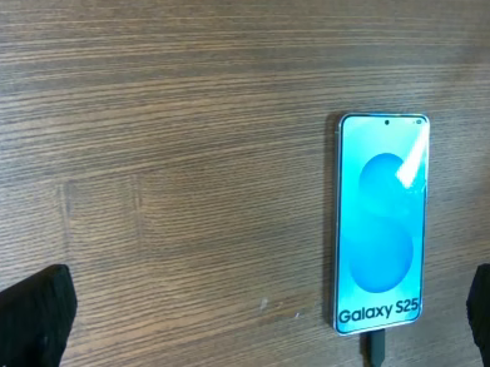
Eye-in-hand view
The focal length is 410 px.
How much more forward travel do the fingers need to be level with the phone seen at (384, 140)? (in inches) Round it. About 7 in.
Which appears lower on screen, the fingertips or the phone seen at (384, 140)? The fingertips.
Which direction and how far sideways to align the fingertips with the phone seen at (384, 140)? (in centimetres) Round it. Right 7 cm.
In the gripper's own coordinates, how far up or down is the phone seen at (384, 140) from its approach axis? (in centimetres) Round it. Down 4 cm.
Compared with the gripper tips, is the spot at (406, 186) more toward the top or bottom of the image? Top.
